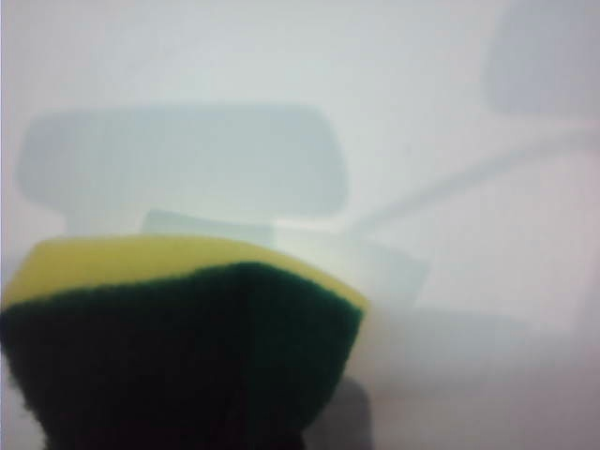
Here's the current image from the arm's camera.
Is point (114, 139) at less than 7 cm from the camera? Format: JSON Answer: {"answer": false}
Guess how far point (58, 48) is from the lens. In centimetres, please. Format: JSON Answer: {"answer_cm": 11.2}
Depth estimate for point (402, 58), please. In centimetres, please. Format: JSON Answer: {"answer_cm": 9.4}
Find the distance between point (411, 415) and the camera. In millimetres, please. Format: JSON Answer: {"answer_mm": 99}
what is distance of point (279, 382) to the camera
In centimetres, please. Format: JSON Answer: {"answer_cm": 8.3}
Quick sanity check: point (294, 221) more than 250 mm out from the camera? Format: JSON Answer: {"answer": false}
